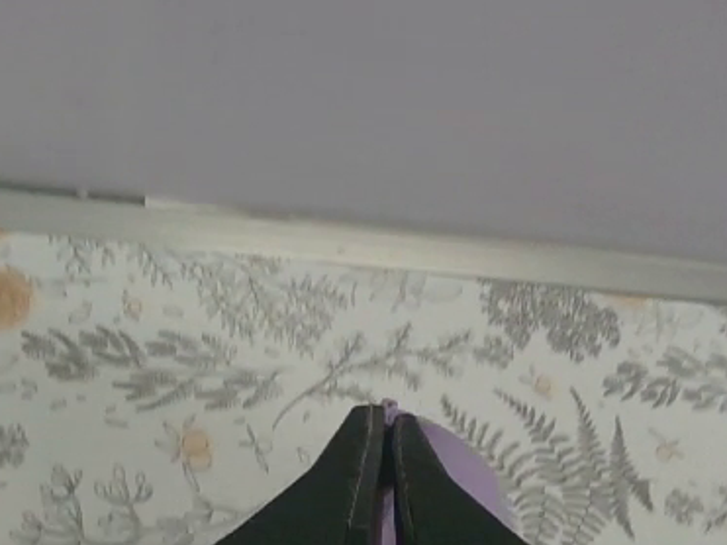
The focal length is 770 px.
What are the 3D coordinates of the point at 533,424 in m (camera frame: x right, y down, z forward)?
(0.084, 0.075, 0.371)

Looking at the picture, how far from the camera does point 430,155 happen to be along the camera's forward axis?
1.215ft

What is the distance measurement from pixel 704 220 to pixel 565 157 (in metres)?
0.111

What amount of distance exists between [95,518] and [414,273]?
0.189 metres

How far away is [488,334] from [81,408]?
0.195 meters

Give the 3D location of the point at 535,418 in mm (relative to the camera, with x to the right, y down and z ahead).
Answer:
(85, 72, 372)

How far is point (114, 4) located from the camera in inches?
11.29

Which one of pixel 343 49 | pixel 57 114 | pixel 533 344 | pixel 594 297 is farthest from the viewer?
pixel 594 297

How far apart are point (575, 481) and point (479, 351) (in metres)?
0.078

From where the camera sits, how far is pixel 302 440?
33.6 cm

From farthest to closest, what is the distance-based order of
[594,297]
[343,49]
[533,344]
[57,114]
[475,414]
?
[594,297] → [533,344] → [475,414] → [57,114] → [343,49]

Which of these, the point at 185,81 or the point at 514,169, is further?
the point at 514,169

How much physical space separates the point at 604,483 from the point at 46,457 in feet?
0.834

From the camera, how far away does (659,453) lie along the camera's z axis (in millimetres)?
383

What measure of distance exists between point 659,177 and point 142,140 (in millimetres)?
253

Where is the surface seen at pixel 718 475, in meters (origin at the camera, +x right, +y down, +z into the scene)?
(0.185, 0.105, 0.386)

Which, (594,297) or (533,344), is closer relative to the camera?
(533,344)

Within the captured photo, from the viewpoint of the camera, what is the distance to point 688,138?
36.3cm

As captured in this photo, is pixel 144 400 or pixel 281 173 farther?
pixel 281 173

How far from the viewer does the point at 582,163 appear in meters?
0.379

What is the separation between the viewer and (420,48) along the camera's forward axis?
308 mm

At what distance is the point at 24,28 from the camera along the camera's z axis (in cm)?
29.5

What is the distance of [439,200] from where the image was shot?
1.322 feet
